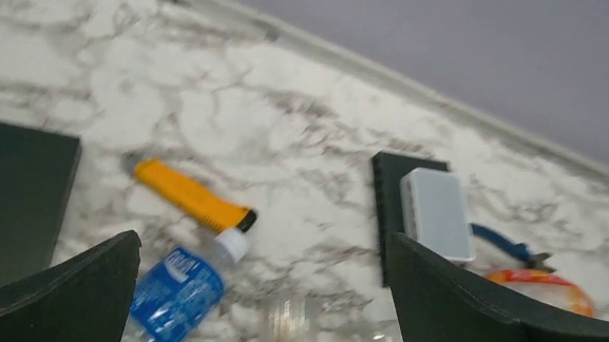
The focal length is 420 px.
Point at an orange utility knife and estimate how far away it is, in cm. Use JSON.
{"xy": [222, 215], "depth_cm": 40.2}
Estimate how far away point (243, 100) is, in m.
0.486
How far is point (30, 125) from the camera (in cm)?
39.6
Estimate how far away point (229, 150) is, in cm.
45.6
